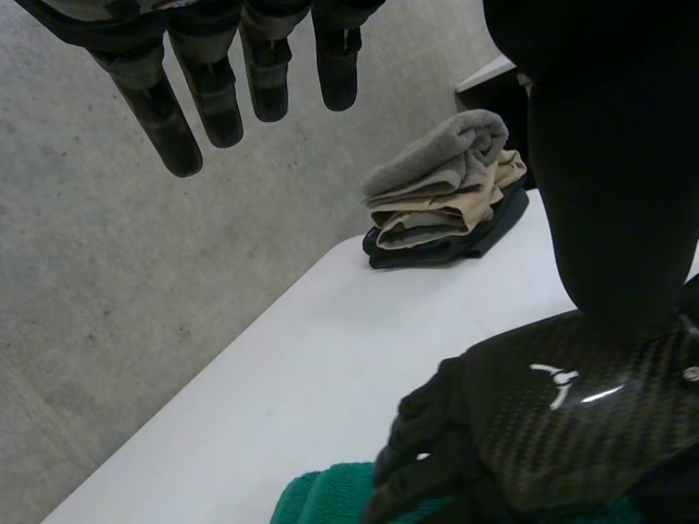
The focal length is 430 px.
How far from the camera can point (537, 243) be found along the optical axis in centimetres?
56.1

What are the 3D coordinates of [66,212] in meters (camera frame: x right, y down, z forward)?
(-0.405, -0.076, 0.605)

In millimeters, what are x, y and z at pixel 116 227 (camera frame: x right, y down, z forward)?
(-360, -59, 655)

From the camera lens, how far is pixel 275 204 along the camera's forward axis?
2.965 ft

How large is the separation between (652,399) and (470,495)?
3.14 inches

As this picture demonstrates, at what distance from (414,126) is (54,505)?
128.7 centimetres

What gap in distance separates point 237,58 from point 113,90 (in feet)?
0.93

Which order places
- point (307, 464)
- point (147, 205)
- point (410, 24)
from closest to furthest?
point (307, 464), point (147, 205), point (410, 24)

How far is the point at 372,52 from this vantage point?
4.159 feet

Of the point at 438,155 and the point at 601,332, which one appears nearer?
the point at 601,332

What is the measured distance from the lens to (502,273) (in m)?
0.54

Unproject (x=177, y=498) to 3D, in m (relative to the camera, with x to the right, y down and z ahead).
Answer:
(-0.179, 0.241, 0.439)

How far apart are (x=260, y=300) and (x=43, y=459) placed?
408 mm

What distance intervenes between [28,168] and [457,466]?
0.66 metres

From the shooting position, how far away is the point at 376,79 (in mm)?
1264

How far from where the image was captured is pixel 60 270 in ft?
1.94

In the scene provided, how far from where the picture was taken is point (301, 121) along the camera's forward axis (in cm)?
100.0

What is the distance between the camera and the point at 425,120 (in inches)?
57.60

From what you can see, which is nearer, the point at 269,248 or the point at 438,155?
the point at 438,155

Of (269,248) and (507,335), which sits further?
(269,248)

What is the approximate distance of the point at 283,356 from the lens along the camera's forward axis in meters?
0.62

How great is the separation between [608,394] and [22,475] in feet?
2.16

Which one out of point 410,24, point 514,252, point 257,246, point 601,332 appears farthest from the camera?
point 410,24
